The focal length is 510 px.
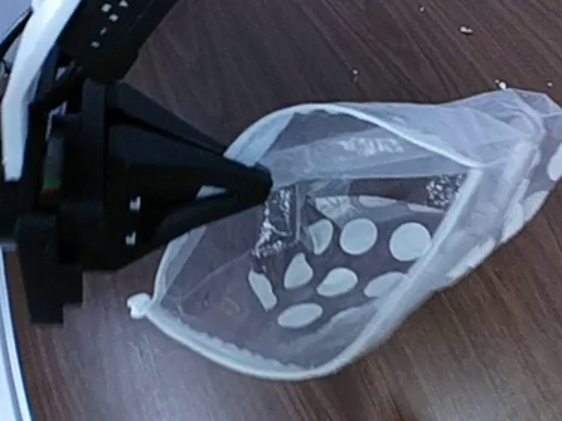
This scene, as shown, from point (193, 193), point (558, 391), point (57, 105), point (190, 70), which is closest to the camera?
point (57, 105)

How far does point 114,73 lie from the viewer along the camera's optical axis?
14.5 cm

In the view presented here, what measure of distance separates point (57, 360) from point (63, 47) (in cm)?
36.8

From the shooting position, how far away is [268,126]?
0.206 metres

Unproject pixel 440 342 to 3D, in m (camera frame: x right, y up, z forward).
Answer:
(0.117, -0.099, 0.355)

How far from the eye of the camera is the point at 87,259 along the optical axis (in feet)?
0.626

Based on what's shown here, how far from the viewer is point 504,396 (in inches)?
12.88

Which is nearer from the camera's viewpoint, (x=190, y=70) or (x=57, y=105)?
(x=57, y=105)

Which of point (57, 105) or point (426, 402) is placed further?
point (426, 402)

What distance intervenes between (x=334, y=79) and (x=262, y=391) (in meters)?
0.292

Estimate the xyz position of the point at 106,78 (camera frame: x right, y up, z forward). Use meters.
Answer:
(-0.054, 0.040, 0.146)

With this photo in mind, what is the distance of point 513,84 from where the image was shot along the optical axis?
0.431 metres

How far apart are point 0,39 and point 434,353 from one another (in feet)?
2.251

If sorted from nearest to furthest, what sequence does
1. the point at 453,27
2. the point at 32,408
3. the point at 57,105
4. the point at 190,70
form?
the point at 57,105 → the point at 32,408 → the point at 453,27 → the point at 190,70

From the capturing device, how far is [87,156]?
16.2 cm

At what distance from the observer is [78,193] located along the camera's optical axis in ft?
0.502

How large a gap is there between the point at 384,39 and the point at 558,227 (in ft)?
0.825

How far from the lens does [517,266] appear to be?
1.193 feet

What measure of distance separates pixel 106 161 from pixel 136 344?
0.283 meters

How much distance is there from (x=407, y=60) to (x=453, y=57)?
0.046 metres

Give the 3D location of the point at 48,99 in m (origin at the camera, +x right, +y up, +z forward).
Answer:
(-0.084, 0.039, 0.166)

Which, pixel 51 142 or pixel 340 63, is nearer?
pixel 51 142

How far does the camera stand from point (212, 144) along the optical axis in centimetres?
20.6
